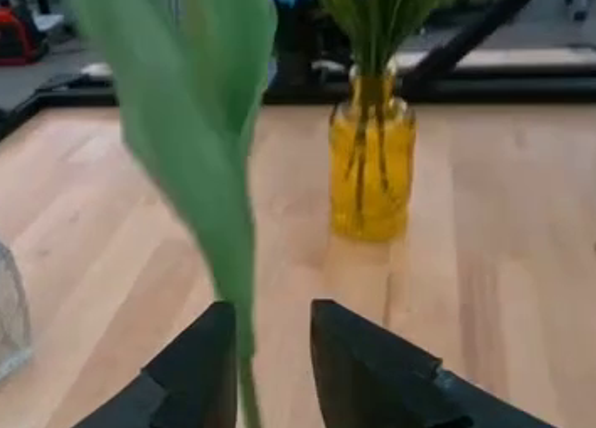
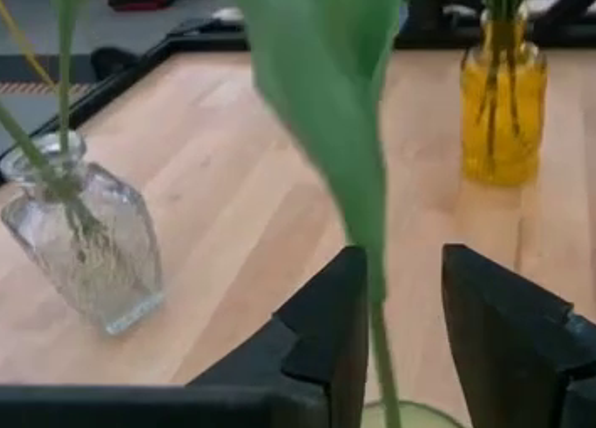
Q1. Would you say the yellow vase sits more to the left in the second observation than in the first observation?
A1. no

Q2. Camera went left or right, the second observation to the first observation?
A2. right

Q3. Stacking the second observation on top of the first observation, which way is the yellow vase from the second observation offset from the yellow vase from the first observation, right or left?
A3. right

